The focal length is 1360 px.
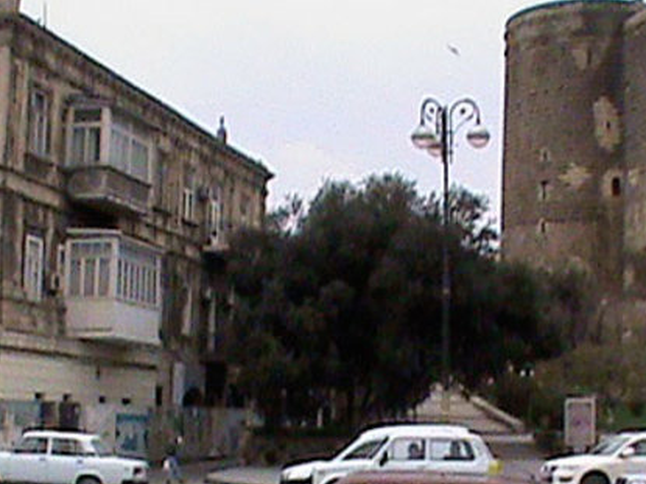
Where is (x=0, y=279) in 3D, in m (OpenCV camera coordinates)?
(-8.79, 1.02, 37.21)

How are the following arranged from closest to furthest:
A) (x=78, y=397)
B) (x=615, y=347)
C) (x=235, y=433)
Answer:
(x=78, y=397) < (x=235, y=433) < (x=615, y=347)

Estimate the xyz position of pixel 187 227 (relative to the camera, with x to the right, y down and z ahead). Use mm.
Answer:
(-4906, -507, 49335)

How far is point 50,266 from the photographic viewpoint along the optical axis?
40.0 m

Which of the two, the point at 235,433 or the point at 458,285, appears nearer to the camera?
the point at 458,285

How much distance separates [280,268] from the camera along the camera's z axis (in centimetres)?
4351

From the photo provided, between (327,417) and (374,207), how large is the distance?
7913 millimetres

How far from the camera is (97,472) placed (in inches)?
1111

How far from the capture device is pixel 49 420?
3840cm

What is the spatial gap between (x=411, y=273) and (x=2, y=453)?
1684cm

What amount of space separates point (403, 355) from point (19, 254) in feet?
39.0

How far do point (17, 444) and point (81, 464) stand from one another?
6.72 feet

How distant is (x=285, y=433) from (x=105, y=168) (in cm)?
1088

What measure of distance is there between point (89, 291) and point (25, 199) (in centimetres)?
381

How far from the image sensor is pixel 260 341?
139ft

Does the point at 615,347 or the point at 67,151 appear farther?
the point at 615,347

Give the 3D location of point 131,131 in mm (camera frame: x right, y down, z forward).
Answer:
(-6087, -3514, 43330)

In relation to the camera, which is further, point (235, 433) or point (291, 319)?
point (235, 433)

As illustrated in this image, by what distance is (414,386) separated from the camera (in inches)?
1687

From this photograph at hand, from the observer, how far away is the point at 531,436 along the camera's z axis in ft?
174

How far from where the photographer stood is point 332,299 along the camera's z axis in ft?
139

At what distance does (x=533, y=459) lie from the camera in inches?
1677

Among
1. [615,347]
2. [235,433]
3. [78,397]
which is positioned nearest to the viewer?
[78,397]
